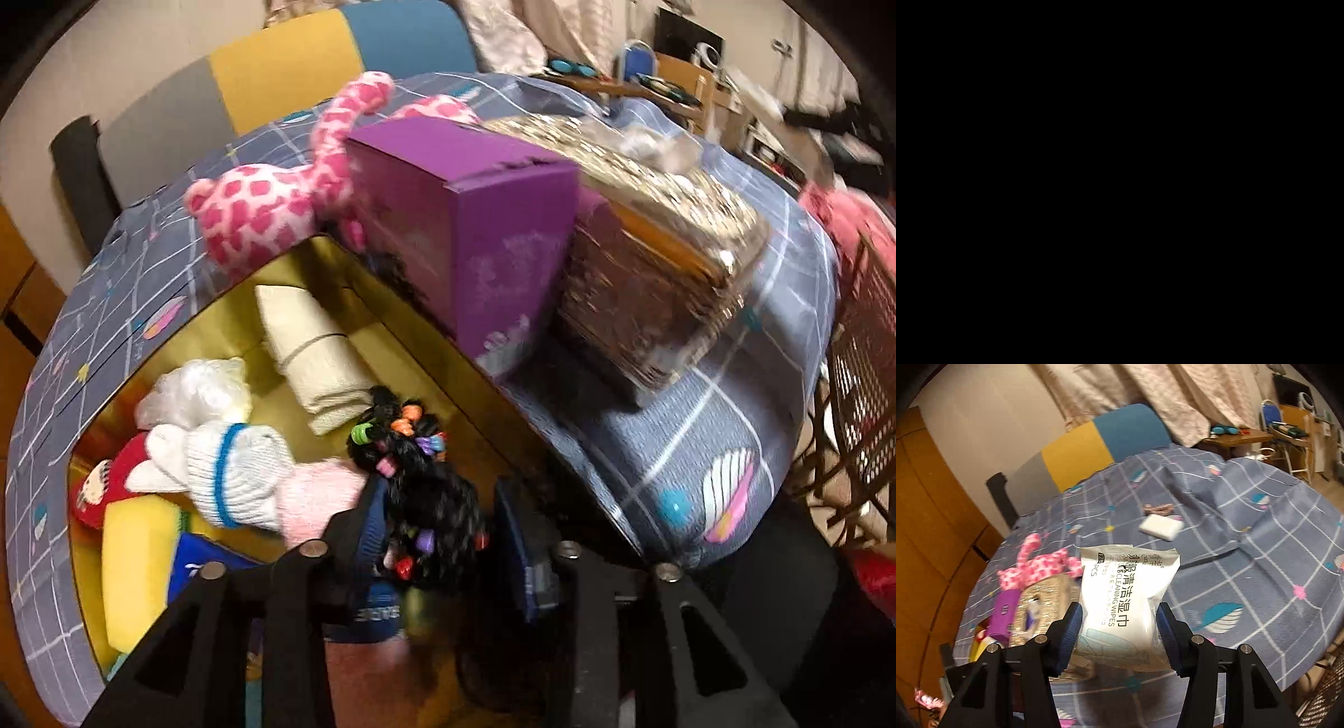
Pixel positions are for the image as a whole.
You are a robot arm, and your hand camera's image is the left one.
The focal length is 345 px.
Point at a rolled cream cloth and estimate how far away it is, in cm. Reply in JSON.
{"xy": [313, 348], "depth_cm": 17.0}
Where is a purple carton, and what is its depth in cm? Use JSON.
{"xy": [470, 235], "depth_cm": 9.6}
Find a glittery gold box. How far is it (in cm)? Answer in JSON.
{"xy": [661, 269], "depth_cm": 10.1}
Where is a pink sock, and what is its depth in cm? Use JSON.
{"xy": [320, 499], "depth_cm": 12.6}
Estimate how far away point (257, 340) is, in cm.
21.7
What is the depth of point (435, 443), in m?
0.128
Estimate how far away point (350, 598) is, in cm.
6.4
